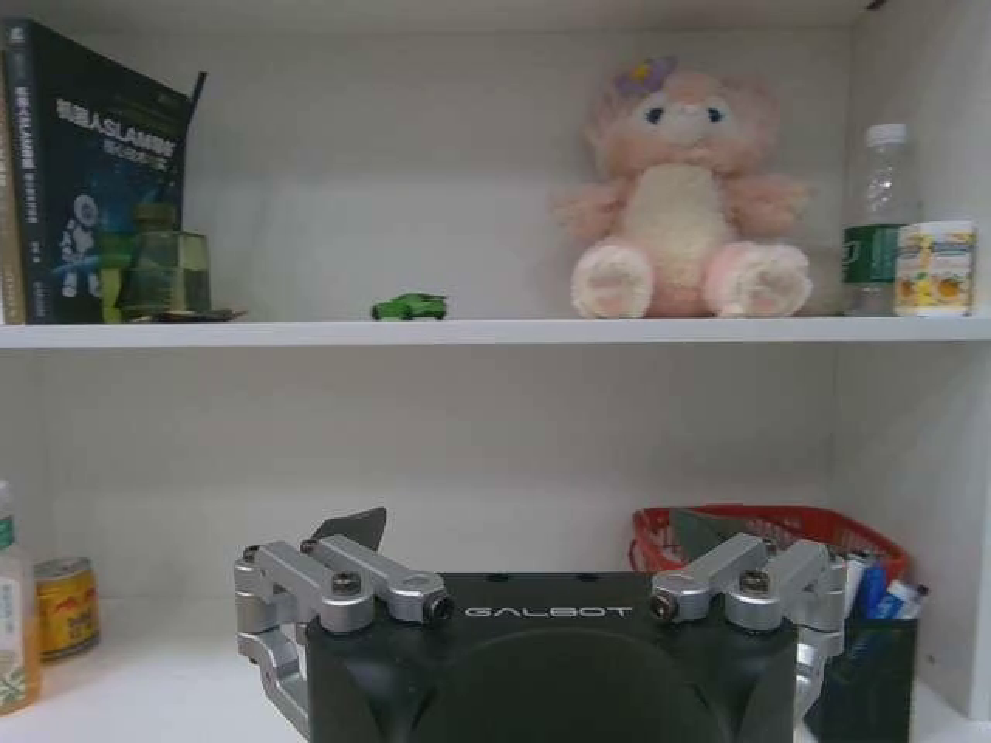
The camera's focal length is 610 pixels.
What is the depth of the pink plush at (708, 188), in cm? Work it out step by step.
Real size: about 20.7 cm
Edge pixels: (584, 188), (805, 188)
Size in pixels = 805 - 584 = 221 px
Depth = focal length * real size / size in pixels = 610 * 20.7 / 221 = 57.1 cm
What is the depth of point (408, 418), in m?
0.733
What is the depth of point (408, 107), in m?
0.691
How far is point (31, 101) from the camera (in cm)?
51.6
